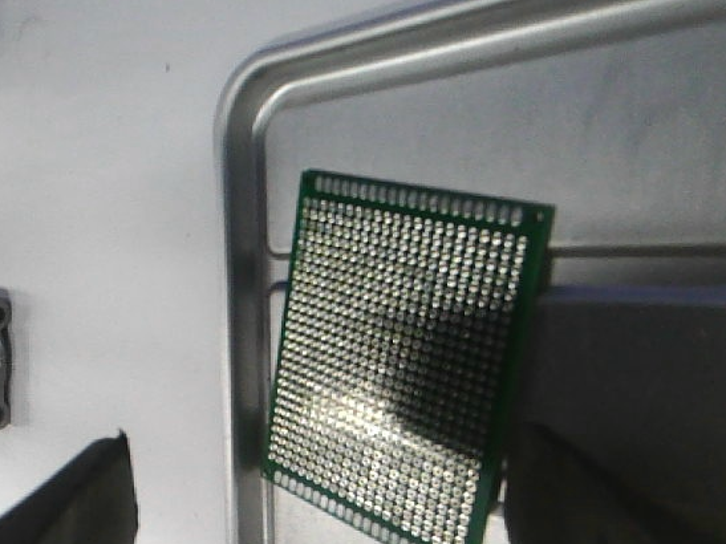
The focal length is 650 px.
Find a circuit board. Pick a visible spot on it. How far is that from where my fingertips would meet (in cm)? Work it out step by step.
Where the fingertips would meet: pixel (323, 481), depth ~ 11.7 cm
Circuit board: pixel (414, 280), depth ~ 14.0 cm
Forward = object depth - fingertip depth = 14.0 - 11.7 = 2.3 cm
Right of the fingertips ~ 2.0 cm
Down from the fingertips ~ -3.7 cm
Distance = sqrt(forward**2 + right**2 + down**2) = sqrt(2.3**2 + 2.0**2 + (-3.7)**2) = 4.8 cm
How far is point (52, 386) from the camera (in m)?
0.24
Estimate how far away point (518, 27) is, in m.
0.12
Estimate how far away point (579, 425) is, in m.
0.12
